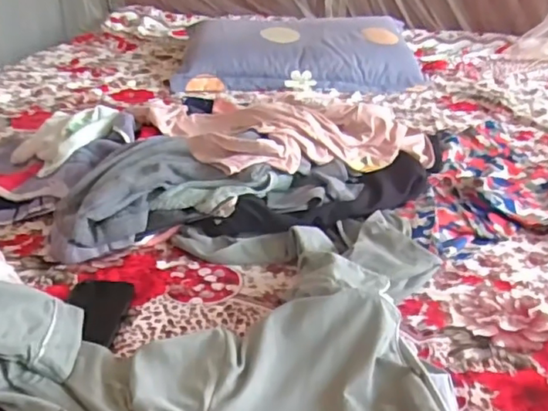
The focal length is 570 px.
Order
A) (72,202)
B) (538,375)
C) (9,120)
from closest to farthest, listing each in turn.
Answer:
1. (538,375)
2. (72,202)
3. (9,120)

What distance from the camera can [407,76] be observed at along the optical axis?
5.072 ft

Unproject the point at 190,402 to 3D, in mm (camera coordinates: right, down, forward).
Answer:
(-78, 184, 538)

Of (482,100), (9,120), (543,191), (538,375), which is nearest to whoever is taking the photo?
(538,375)

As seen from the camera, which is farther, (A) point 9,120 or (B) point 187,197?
(A) point 9,120

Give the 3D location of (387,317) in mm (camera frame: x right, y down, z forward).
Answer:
(125, 124, 635)

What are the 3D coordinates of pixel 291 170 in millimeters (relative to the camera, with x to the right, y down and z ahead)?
(27, -55, 896)

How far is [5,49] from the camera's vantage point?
1707 millimetres

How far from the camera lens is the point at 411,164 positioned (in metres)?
0.990

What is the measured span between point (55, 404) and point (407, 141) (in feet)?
2.489

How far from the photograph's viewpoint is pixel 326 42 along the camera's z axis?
1555 millimetres

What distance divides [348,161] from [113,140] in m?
0.404

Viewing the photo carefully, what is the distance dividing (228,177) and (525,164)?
62.6 cm

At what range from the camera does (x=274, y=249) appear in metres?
0.823

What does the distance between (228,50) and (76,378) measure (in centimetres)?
110.0

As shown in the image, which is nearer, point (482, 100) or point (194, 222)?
point (194, 222)

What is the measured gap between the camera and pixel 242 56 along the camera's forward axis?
1.508 m

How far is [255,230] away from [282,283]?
10.1 cm

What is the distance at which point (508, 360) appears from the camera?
65.5 cm

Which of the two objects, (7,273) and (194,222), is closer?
(7,273)

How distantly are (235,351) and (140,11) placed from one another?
167.4cm

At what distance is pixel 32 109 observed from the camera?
1.325 metres

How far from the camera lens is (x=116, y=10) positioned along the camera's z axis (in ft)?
6.668
